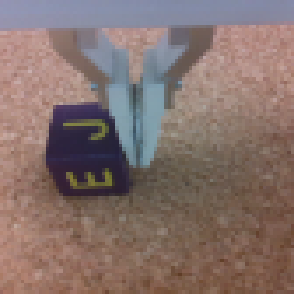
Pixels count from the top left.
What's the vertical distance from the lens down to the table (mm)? 169 millimetres
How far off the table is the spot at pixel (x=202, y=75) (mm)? 0 millimetres
